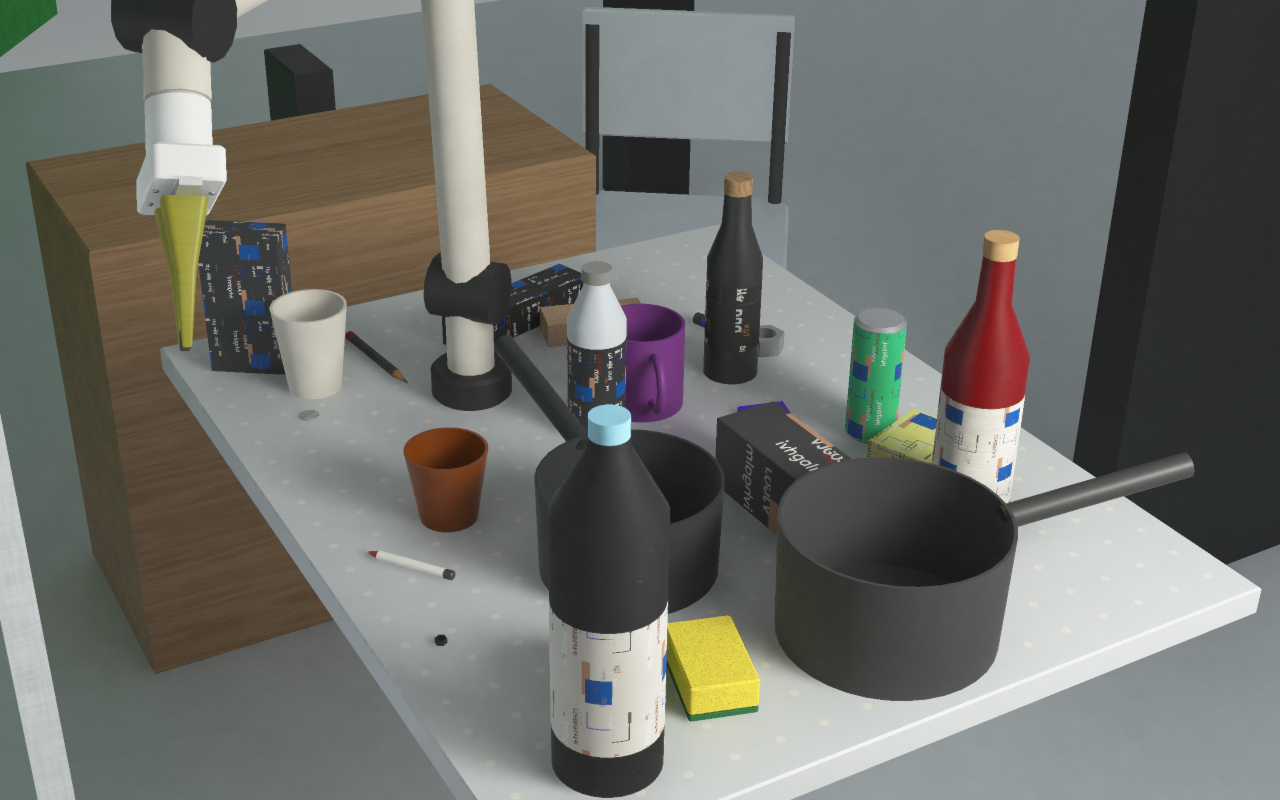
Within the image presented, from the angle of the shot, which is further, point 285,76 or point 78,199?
point 285,76

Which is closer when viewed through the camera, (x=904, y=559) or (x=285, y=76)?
(x=904, y=559)

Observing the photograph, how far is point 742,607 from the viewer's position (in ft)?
5.012

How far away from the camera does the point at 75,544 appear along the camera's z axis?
10.691 feet

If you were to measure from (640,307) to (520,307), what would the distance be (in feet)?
0.603

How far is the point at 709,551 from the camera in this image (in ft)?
4.993

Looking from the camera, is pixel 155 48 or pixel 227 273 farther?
pixel 227 273

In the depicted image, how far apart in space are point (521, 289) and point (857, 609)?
746mm

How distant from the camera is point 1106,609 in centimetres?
153.2

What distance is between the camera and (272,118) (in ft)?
14.478

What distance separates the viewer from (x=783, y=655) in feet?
4.818

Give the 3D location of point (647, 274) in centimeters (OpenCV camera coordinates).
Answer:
(0.9, -15.5, 212.7)

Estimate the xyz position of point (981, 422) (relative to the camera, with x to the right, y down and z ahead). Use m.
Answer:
(0.306, 0.020, 1.547)

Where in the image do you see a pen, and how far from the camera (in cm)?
[413, 564], 156.6 cm

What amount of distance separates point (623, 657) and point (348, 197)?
162.9 cm

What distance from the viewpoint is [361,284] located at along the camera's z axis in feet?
9.152

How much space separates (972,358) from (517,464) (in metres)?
0.477

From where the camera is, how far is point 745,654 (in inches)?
55.69
